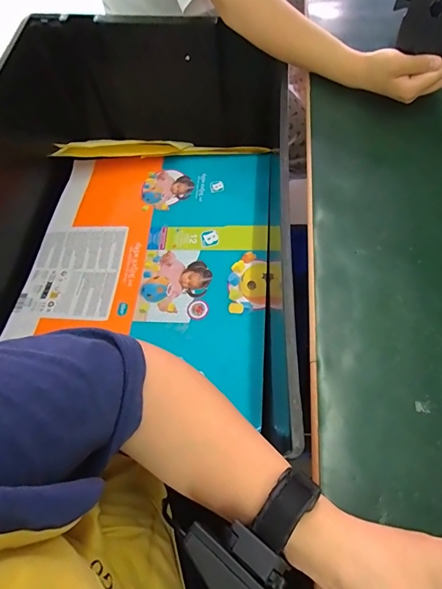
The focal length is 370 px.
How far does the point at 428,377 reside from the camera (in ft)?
1.07

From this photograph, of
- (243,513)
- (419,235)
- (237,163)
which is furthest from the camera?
(237,163)

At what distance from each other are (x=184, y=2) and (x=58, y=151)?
33.2 cm

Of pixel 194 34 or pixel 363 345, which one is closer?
pixel 363 345

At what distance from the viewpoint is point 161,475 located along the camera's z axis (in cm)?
27.3

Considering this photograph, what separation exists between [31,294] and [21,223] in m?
0.13

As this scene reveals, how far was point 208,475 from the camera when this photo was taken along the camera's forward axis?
0.861 ft

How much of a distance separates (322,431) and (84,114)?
68.6 centimetres

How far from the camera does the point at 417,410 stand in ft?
1.04

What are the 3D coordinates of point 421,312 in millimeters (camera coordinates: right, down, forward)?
(193, 17, 352)

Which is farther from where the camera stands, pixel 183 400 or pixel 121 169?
pixel 121 169

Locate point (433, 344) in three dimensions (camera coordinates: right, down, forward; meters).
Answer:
(0.196, 0.046, 0.338)

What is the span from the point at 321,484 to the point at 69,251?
52.2cm

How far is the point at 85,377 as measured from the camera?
245 millimetres

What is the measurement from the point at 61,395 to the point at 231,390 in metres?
0.32

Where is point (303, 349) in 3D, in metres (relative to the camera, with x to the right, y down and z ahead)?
(0.078, 0.052, 0.349)

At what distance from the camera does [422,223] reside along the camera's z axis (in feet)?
1.26

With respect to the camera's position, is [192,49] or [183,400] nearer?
[183,400]

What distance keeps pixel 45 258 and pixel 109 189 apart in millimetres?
164

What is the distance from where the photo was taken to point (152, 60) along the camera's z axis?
2.033ft

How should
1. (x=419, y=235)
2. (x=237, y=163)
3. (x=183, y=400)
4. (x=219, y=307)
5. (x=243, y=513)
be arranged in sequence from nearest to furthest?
(x=243, y=513)
(x=183, y=400)
(x=419, y=235)
(x=219, y=307)
(x=237, y=163)

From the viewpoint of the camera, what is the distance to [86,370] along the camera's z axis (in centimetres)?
24.7

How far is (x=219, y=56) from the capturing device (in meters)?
0.62
